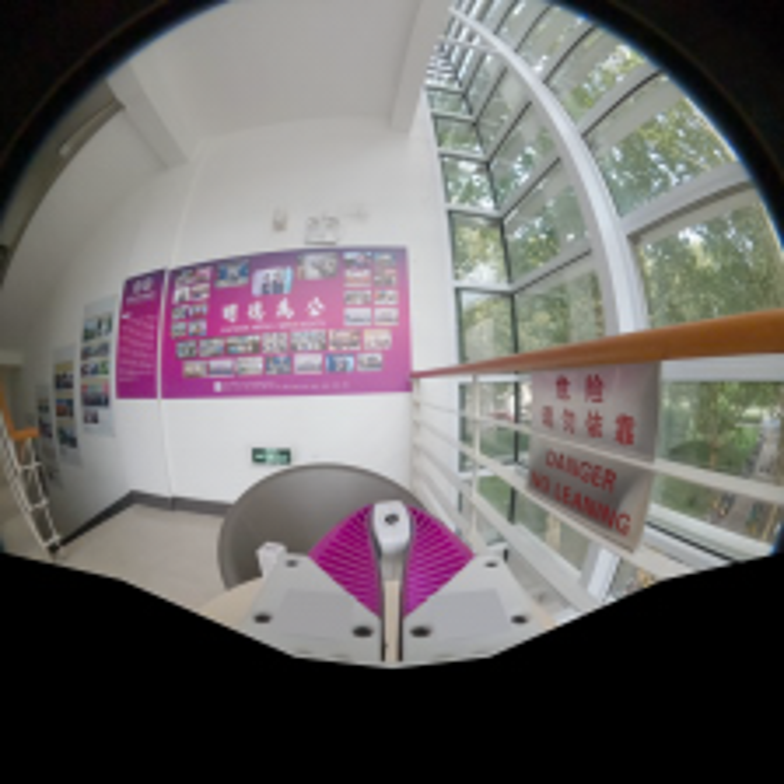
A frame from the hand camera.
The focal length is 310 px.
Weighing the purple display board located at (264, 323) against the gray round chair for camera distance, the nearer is the gray round chair.
